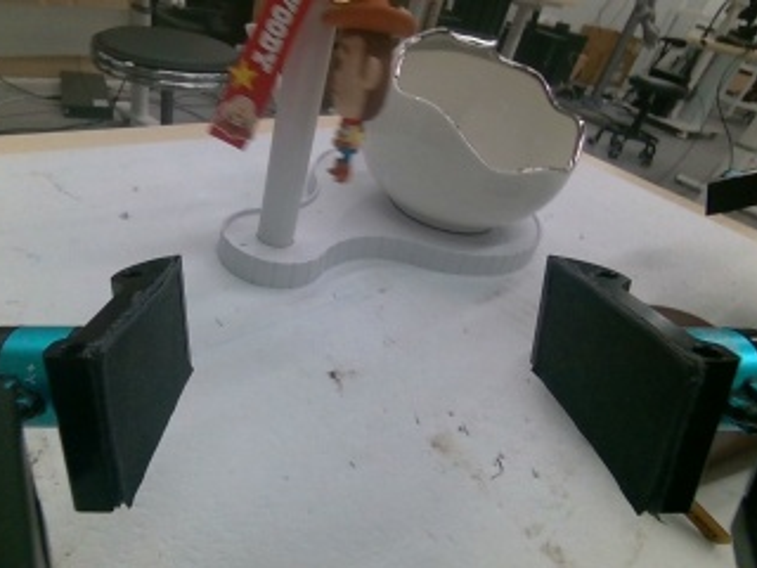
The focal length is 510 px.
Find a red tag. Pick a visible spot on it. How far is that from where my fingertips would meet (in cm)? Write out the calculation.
Where the fingertips would meet: at (364, 312), depth ≈ 11.2 cm
Red tag: at (256, 69), depth ≈ 19.2 cm
Forward = object depth - fingertip depth = 19.2 - 11.2 = 8.0 cm
Right of the fingertips ≈ -3.3 cm
Down from the fingertips ≈ -8.6 cm
Straight-line distance = √(forward² + right² + down²) = √(8.0² + (-3.3)² + (-8.6)²) = 12.2 cm
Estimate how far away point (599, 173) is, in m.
0.557
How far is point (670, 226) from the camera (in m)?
0.464
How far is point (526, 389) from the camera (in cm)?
23.7
